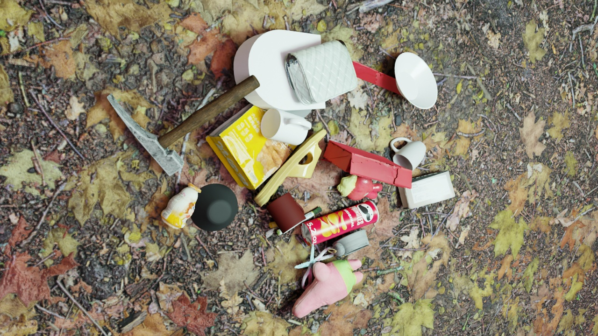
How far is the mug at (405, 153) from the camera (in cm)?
129.1
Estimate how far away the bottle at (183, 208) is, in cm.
101.4
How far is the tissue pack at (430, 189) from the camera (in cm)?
134.8
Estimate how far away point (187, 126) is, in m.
0.93
